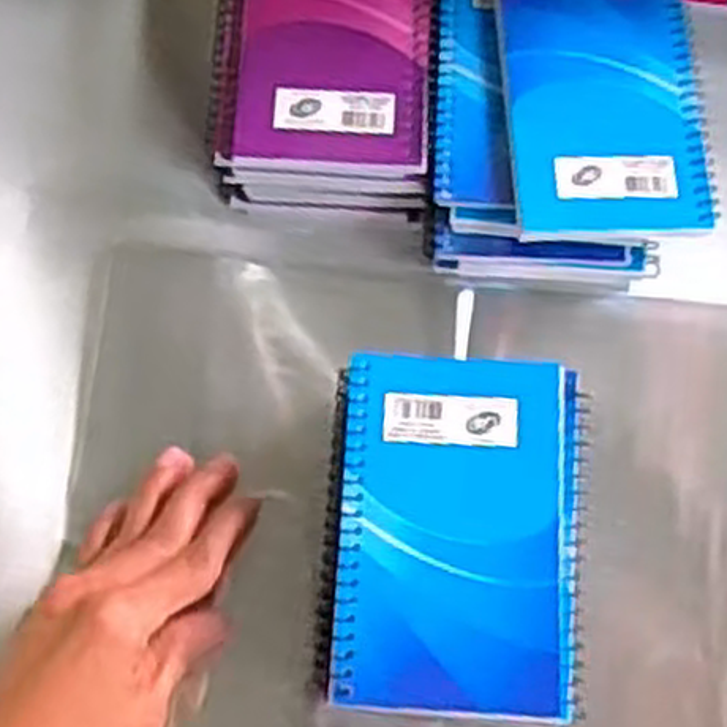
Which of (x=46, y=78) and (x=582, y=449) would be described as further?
(x=46, y=78)

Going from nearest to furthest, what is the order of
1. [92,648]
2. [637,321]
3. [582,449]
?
[92,648]
[582,449]
[637,321]

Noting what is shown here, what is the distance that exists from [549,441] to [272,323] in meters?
0.142

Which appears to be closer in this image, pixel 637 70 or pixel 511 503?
pixel 511 503

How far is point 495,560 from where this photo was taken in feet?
1.444

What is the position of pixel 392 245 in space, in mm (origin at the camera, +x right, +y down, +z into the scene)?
(13, -54, 543)

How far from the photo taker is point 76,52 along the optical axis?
576mm

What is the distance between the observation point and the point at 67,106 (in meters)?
0.567

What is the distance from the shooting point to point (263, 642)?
506 millimetres

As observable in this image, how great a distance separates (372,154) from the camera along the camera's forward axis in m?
0.514

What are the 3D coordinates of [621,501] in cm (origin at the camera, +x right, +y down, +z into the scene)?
(10.9, 5.9, 50.8)

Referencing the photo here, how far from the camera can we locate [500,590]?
1.429 ft

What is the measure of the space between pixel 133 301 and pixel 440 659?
211 millimetres

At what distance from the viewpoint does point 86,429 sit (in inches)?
20.12

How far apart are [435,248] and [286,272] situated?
6.9 cm

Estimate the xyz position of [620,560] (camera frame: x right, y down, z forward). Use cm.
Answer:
(10.8, 8.2, 50.4)

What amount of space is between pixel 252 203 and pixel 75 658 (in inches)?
9.00

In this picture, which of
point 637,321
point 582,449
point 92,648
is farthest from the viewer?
point 637,321

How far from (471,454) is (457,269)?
3.87 inches

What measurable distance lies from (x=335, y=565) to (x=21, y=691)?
4.64 inches

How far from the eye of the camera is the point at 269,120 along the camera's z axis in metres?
0.511

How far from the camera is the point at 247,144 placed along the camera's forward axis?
0.509 metres

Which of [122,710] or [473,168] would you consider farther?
[473,168]
